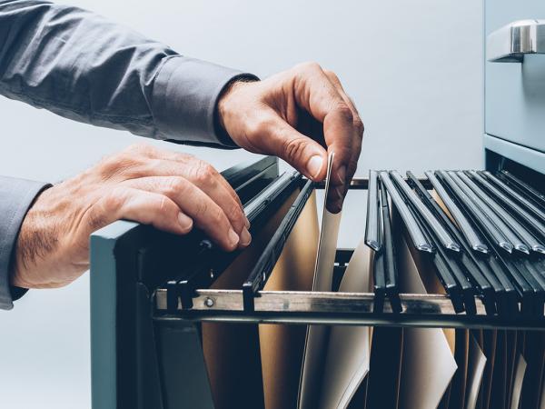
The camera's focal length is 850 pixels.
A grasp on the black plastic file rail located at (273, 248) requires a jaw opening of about 0.014 m.
